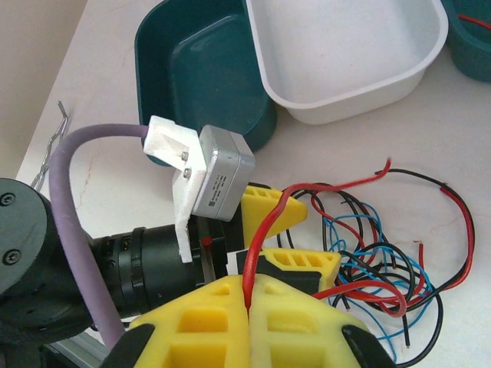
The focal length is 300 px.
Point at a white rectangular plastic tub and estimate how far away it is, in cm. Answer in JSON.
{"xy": [338, 59], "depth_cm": 34.3}
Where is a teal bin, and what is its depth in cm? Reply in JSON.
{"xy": [198, 78], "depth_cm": 42.8}
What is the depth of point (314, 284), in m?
0.171
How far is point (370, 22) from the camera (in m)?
0.338
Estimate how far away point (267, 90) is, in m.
0.294
